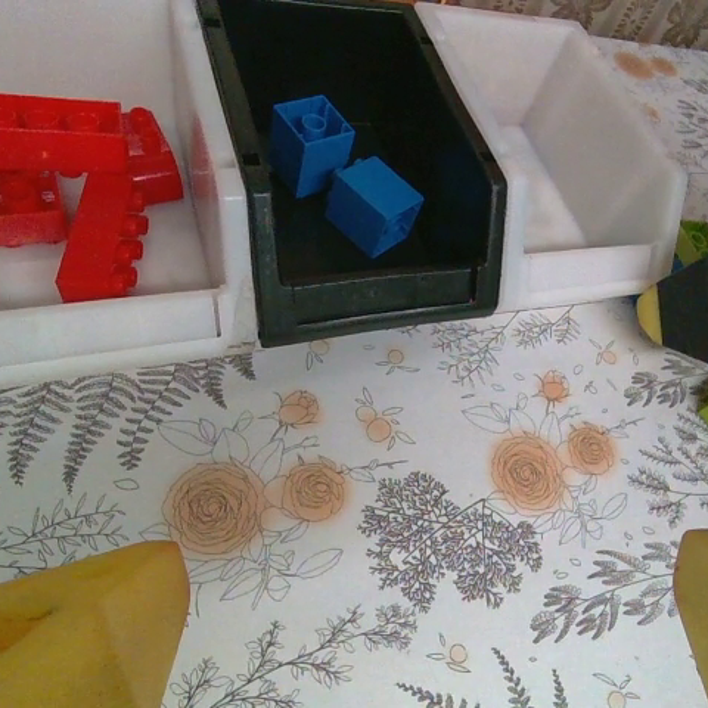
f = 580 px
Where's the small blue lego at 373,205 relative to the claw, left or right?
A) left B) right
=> A
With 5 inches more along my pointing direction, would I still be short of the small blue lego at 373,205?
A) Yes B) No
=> A
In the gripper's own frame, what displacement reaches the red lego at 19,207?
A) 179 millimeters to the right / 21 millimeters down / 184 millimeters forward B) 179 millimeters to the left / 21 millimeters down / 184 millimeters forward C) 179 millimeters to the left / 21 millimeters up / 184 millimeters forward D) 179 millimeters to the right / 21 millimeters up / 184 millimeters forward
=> C
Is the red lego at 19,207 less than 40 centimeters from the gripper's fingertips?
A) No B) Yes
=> B
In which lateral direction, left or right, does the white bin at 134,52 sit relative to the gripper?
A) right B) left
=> B
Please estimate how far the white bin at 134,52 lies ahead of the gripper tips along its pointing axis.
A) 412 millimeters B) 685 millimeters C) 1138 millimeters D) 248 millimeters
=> D
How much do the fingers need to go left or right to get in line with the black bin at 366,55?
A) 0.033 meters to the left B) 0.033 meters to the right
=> A
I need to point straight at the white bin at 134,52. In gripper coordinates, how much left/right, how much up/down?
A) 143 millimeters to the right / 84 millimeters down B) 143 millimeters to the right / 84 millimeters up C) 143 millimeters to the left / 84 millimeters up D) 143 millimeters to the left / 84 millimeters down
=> C
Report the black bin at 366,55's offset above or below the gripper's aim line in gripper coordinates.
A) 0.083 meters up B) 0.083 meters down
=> A
